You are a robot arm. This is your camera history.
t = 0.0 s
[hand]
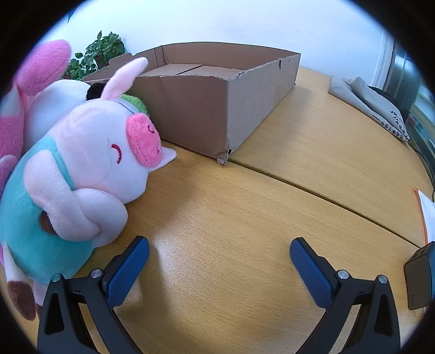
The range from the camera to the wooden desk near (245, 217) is 125mm.
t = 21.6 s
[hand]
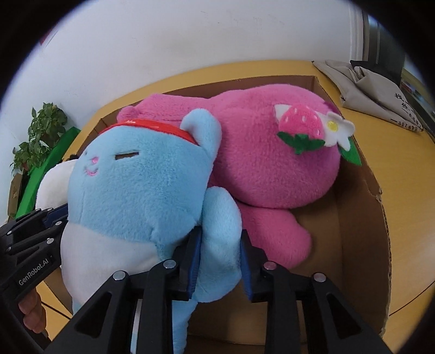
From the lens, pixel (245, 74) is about 432mm away.
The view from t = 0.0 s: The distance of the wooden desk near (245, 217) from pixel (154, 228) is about 70mm.
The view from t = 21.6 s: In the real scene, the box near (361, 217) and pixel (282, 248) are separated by 80mm, point to point.
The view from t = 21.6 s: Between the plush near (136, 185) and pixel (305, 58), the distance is 754mm.
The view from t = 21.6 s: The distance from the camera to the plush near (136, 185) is 78mm.
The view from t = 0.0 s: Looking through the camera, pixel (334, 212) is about 125mm away.
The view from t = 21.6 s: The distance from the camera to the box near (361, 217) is 108mm.
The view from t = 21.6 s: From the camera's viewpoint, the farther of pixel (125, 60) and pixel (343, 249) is pixel (125, 60).
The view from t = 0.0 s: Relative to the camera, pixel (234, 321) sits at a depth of 81mm.
